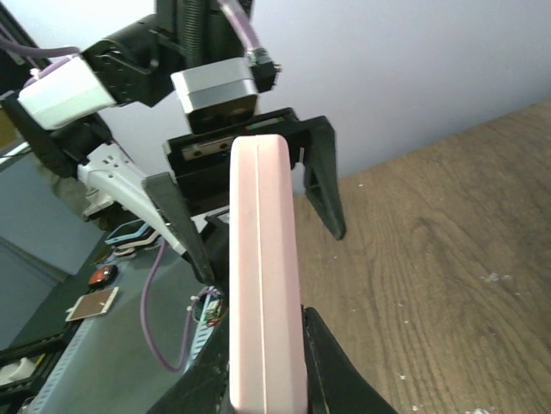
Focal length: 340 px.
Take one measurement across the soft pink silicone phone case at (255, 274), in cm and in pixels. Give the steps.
True span ≈ 1.2 cm
Edges: (230, 274), (297, 274)
Span in the image = 297 - 230 = 67 px
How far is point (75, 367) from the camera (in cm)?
67.6
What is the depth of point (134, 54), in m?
0.285
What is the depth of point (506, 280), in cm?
39.4
